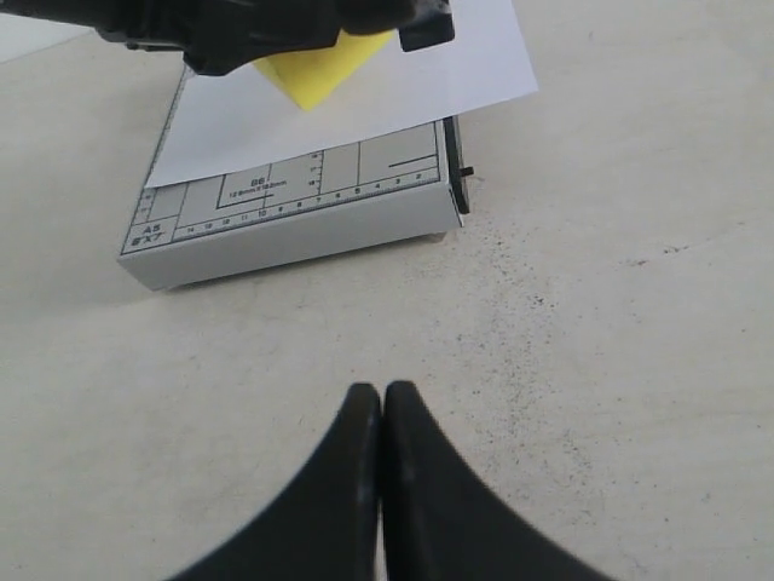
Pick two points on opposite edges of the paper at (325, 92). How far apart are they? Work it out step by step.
Physical size ≈ 21.3 cm
Edge pixels: (167, 137), (521, 38)
Size in pixels = √((521 - 167)² + (137 - 38)²) = 368 px
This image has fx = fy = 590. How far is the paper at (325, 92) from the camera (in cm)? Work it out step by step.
Depth = focal length · physical size / size in pixels = 590 · 21.3 / 368 = 34.1 cm
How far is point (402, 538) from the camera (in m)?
0.074
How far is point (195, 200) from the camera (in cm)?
31.8
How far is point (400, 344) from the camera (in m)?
0.268
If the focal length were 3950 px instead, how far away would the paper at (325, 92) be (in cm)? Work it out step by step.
Depth = focal length · physical size / size in pixels = 3950 · 21.3 / 368 = 228.6 cm
